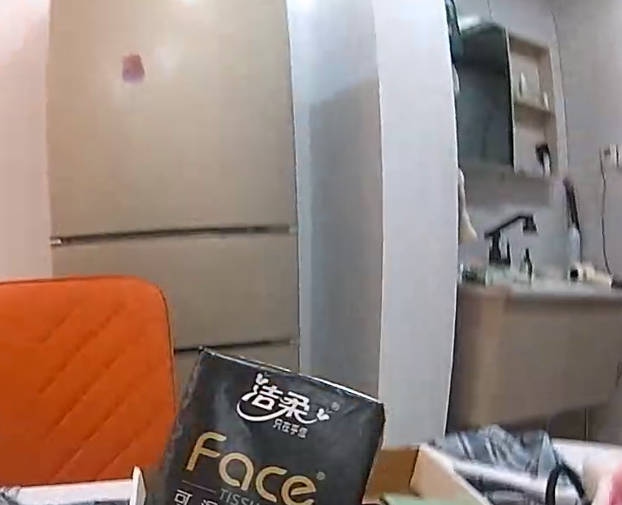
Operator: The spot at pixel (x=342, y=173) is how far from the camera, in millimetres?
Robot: 1553mm
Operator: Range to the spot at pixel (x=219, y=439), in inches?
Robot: 4.3in
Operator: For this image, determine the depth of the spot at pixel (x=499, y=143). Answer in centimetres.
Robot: 198.4cm
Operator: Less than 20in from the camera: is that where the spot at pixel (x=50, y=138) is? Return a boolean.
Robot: false
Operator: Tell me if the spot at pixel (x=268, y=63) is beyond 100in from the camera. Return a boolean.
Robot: false
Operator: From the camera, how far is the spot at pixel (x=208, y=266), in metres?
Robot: 1.106m
